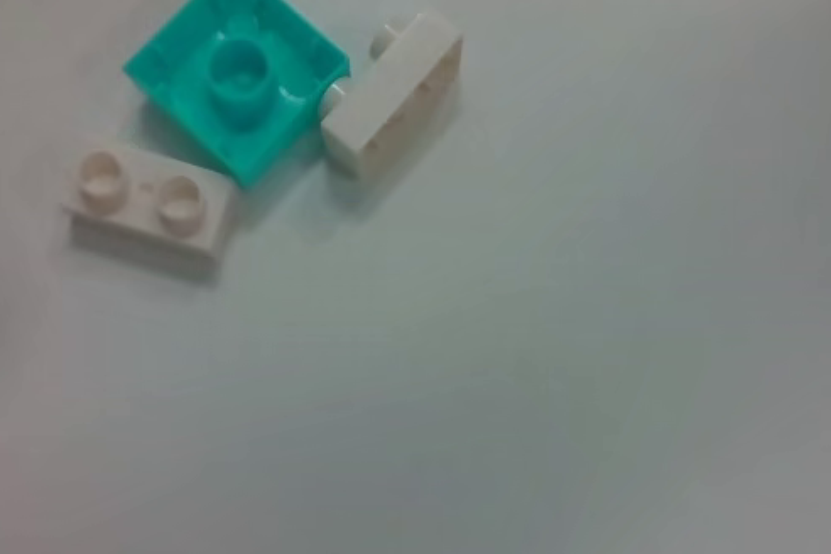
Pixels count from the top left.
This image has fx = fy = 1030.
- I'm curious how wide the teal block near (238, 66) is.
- About 3.3 cm, judging by the image.
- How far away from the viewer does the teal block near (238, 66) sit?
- Maybe 20.6 cm.
